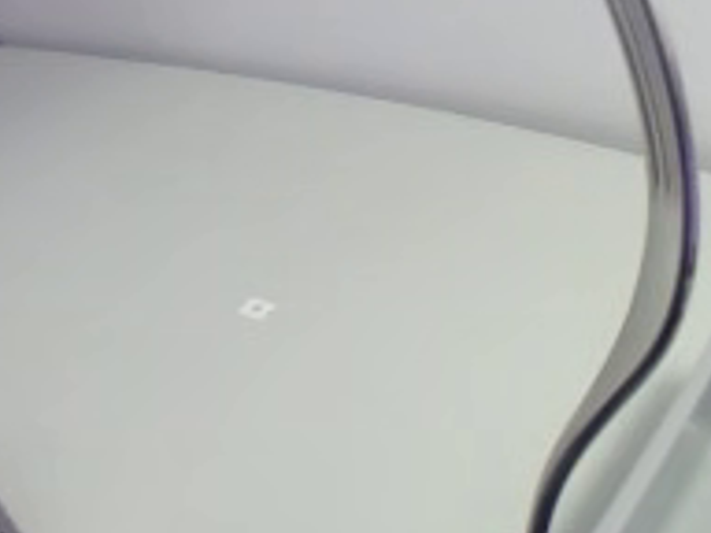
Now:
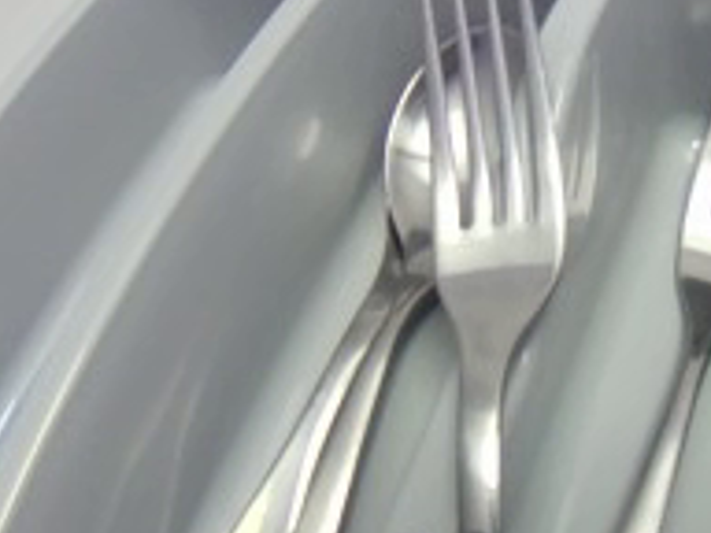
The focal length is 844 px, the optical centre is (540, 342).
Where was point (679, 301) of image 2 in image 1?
out of view
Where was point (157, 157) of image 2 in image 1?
[696, 469]
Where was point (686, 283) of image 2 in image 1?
out of view
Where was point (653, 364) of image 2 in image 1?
out of view
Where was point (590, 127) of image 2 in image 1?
out of view
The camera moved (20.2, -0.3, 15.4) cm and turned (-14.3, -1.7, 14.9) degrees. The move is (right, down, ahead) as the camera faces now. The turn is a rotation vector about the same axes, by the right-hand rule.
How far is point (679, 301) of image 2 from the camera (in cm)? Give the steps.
In image 1: out of view, so can't triangulate
Depth ≈ 17.7 cm
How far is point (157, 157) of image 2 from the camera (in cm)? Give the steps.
In image 1: (696, 469)
Lens distortion: too large to triangulate
Depth ≈ 23.4 cm
